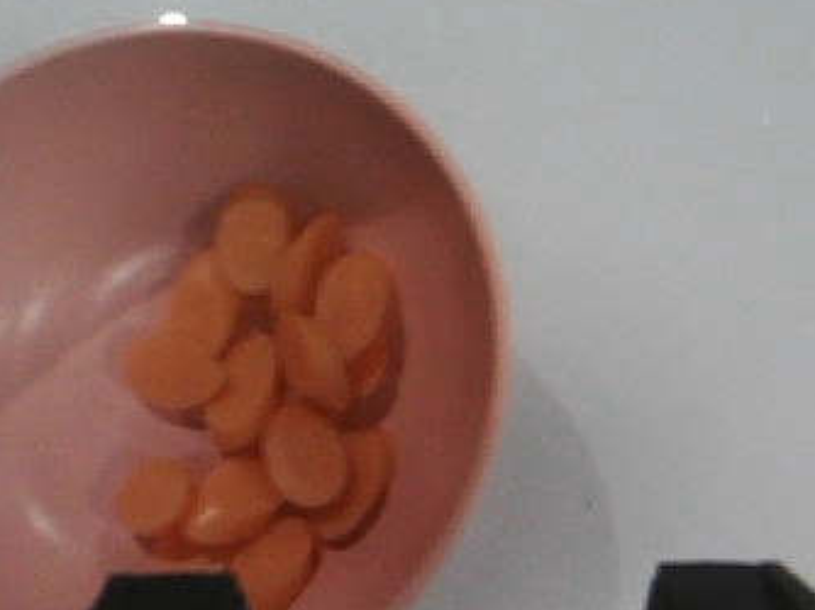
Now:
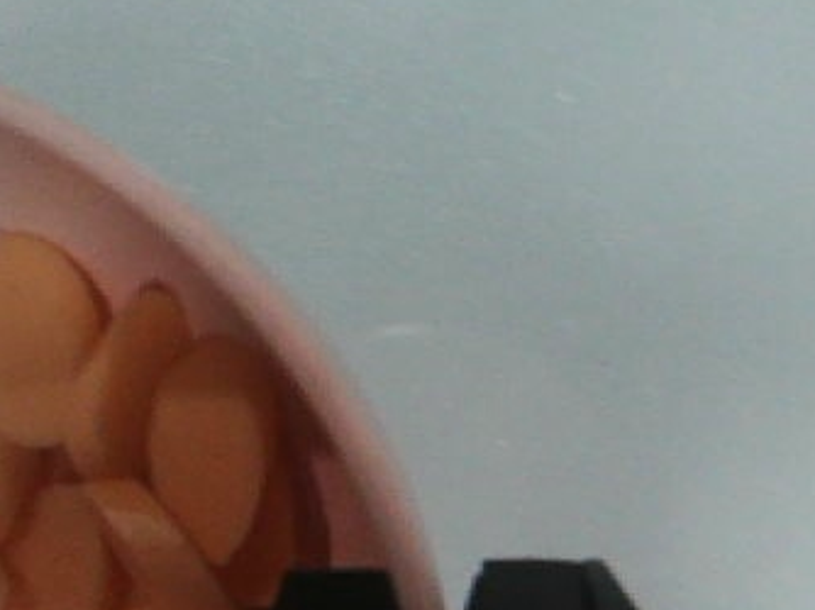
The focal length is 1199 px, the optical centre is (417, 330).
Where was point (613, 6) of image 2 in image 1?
out of view
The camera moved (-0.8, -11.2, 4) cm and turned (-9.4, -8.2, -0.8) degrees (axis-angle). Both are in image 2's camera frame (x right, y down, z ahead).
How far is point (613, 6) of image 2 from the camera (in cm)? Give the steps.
Match in image 1: out of view, so can't triangulate
Depth ≈ 24.8 cm
